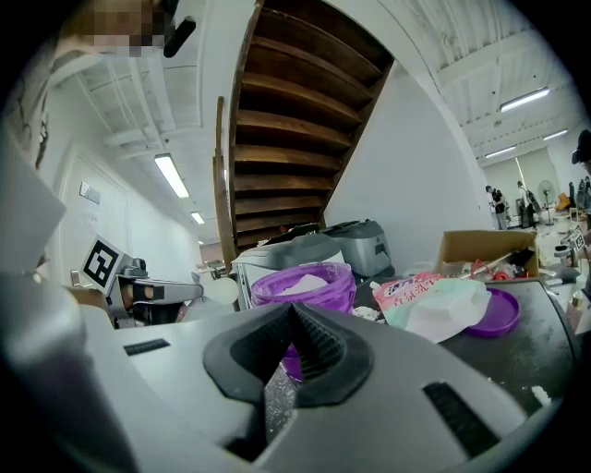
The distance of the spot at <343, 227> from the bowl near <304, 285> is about 912mm.
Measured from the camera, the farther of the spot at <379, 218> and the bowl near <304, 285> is the spot at <379, 218>.
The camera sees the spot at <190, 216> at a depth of 3664mm.
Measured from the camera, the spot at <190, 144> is 1383mm away.
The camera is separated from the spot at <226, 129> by 908mm.
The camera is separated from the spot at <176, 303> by 170mm.
